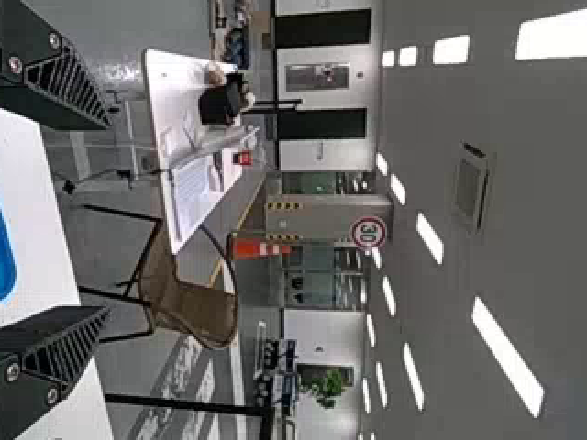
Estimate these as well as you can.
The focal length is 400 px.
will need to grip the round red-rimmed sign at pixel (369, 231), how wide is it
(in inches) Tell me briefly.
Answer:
In reality, the round red-rimmed sign at pixel (369, 231) is 18.1 inches wide.
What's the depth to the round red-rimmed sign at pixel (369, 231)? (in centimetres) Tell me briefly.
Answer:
The round red-rimmed sign at pixel (369, 231) is at a depth of 506.1 centimetres.
